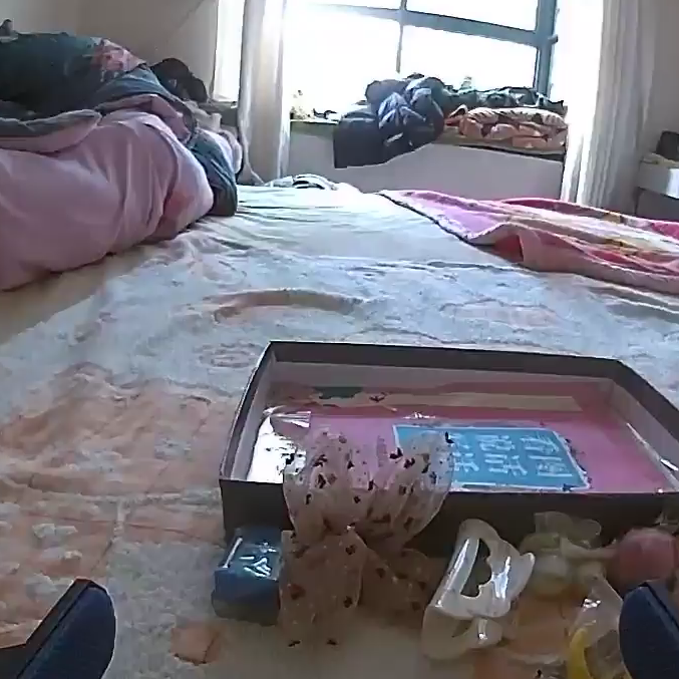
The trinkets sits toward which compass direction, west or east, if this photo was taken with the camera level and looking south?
west
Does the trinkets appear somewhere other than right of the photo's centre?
no
